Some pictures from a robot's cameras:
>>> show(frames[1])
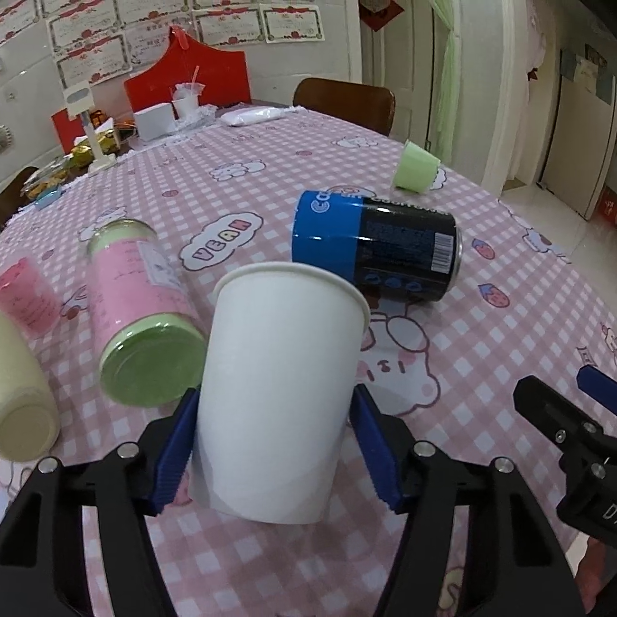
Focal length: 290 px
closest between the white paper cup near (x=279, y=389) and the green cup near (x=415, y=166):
The white paper cup
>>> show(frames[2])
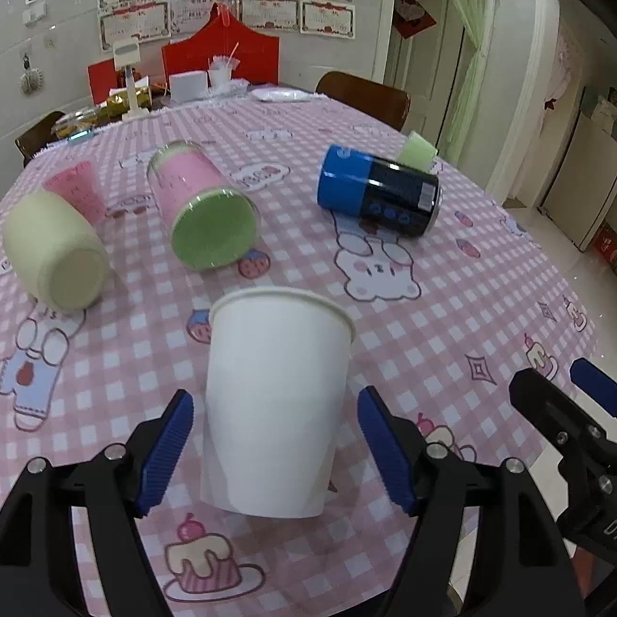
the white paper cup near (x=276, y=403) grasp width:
5.8 cm
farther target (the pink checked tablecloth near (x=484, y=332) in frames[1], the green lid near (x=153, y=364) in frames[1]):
The pink checked tablecloth
